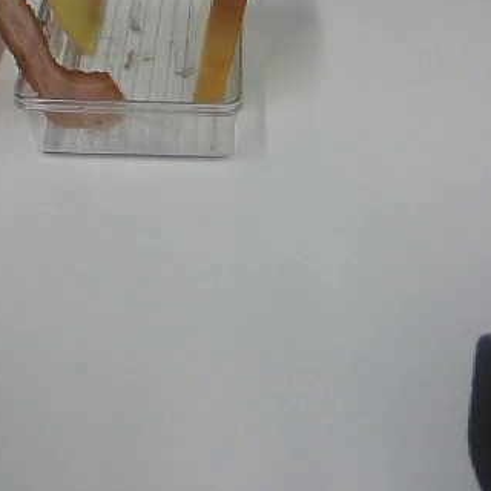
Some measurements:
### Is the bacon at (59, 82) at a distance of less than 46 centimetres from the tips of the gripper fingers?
Yes.

